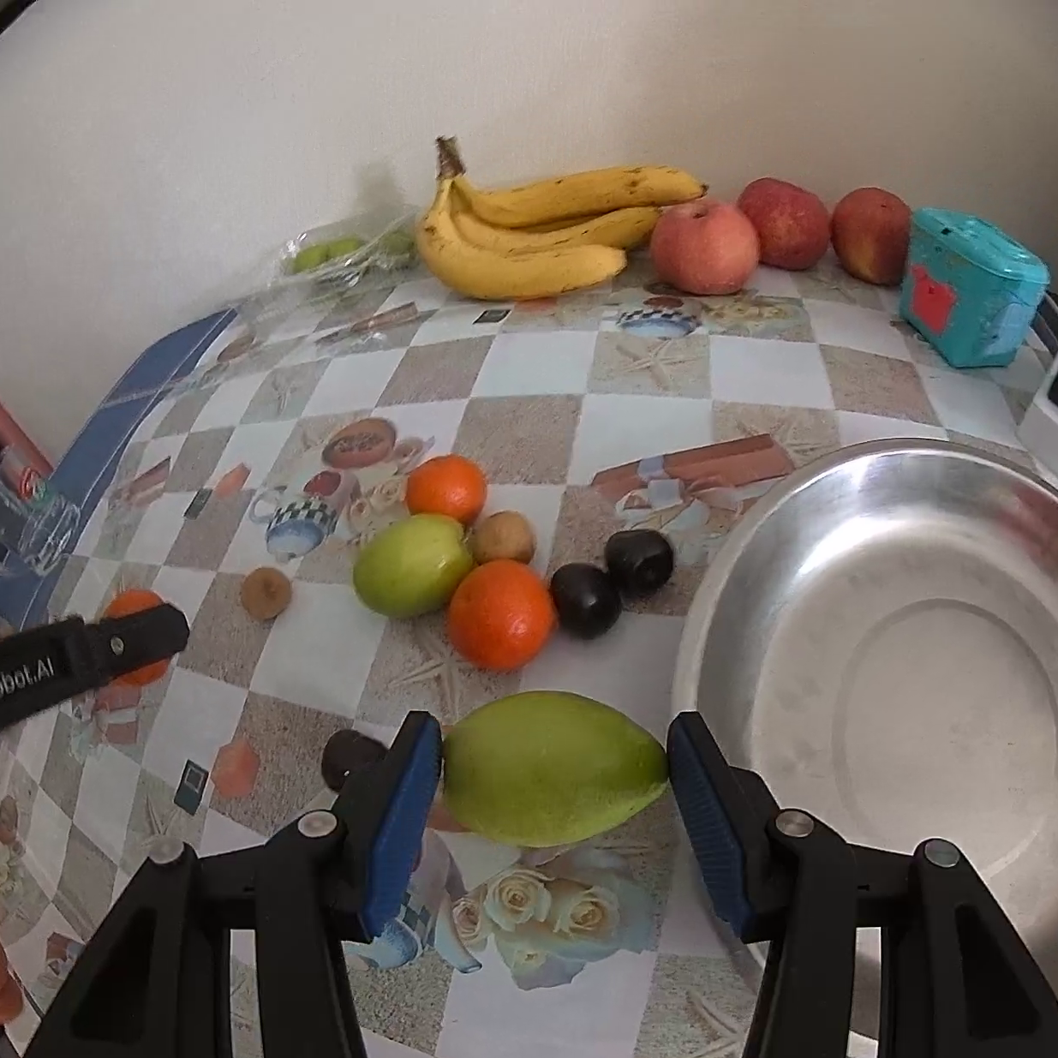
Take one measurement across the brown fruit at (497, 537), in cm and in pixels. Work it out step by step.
Actual size ≈ 2.6 cm
Edge pixels: (469, 537), (534, 537)
Size in pixels = 534 − 469 = 65 px
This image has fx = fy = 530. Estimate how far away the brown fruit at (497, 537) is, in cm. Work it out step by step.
Distance = focal length × actual size ÷ size in pixels = 530 × 2.6 ÷ 65 = 21.2 cm
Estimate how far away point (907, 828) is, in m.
0.136
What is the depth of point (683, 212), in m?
0.266
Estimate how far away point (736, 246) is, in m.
0.257
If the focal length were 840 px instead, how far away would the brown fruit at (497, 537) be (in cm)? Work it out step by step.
Distance = focal length × actual size ÷ size in pixels = 840 × 2.6 ÷ 65 = 33.6 cm
